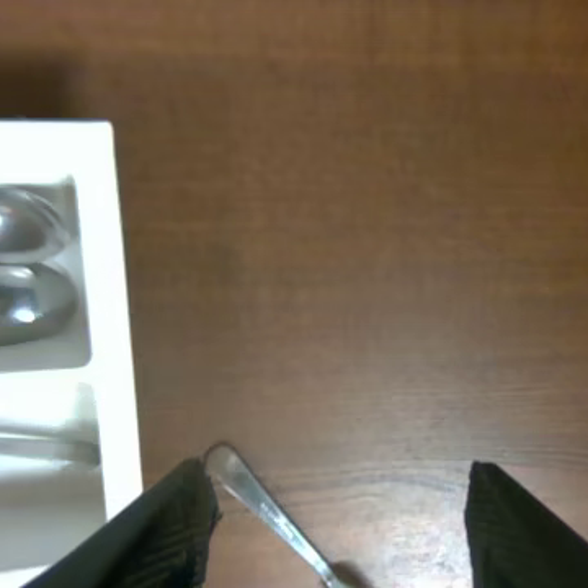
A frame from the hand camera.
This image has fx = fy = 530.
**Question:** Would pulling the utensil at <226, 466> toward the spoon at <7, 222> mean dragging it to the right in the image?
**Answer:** no

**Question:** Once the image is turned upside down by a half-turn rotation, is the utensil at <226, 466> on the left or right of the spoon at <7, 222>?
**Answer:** left

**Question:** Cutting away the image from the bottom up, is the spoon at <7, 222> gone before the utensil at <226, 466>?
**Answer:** no

